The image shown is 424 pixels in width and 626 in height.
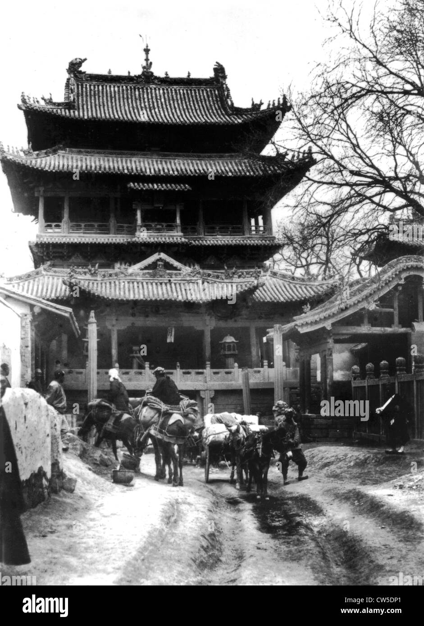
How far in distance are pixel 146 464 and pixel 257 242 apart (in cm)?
1725

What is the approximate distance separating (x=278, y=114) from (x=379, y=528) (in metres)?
10.4

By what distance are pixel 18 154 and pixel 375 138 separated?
75.7 feet

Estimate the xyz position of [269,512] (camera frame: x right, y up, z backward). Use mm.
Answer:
(1004, -3480, -10930)

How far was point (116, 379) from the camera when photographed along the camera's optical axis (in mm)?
13500

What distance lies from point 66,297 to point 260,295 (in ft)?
25.7

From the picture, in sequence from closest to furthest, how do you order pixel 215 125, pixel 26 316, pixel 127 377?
pixel 26 316 → pixel 127 377 → pixel 215 125

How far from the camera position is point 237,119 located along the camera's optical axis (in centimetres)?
3225

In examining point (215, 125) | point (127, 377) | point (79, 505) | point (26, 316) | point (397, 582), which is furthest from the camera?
point (215, 125)

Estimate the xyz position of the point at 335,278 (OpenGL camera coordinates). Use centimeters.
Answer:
(537, 151, -2722)

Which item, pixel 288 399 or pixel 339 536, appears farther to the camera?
pixel 288 399

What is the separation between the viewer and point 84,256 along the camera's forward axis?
98.8ft

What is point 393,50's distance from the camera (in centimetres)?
980

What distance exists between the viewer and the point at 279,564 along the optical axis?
759 centimetres

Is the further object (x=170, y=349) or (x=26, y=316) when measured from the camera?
(x=170, y=349)

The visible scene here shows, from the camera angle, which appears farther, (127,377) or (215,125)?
(215,125)

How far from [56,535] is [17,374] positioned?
576cm

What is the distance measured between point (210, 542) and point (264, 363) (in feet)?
47.4

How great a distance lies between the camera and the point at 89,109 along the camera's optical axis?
32.2m

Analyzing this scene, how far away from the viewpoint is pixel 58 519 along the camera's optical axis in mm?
8227

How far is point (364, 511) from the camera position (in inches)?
376

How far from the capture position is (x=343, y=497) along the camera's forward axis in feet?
35.6

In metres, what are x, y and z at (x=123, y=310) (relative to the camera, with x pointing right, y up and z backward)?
(-3.22, 0.11, -22.88)
